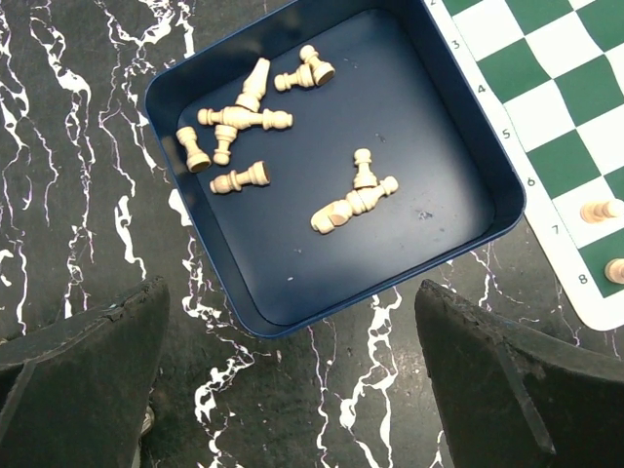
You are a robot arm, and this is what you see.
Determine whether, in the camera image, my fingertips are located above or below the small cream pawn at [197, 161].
below

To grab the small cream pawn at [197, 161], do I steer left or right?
left

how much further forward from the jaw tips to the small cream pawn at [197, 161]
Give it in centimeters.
15.3 centimeters

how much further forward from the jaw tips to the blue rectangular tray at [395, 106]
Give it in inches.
7.2 inches

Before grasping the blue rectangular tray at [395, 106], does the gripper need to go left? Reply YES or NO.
NO

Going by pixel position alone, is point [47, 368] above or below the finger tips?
below

